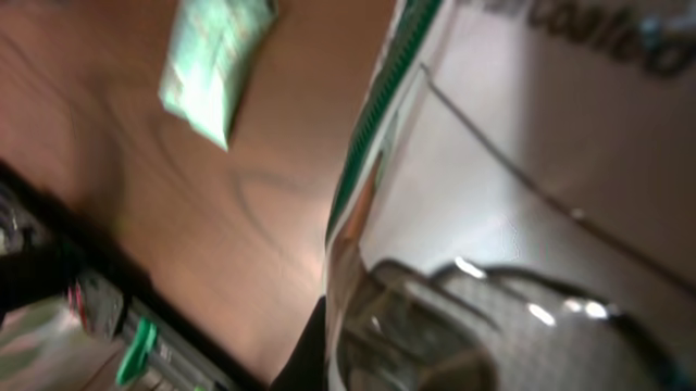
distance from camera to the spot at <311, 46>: 28.7 cm.
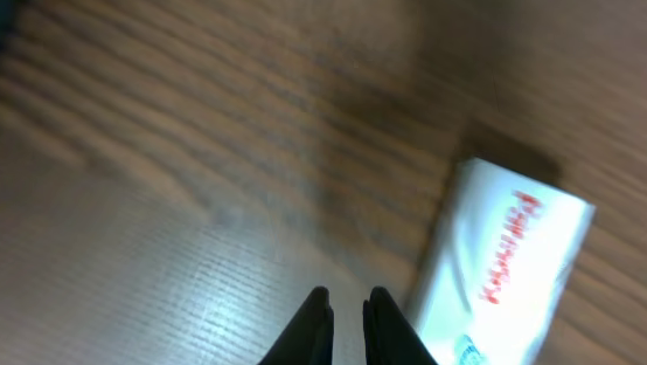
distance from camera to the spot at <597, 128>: 17.1 cm.
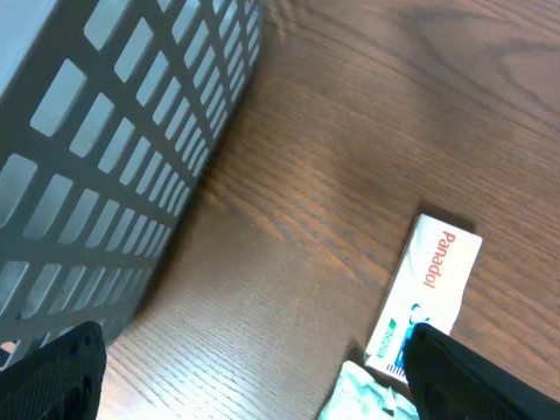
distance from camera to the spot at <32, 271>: 16.3 cm.
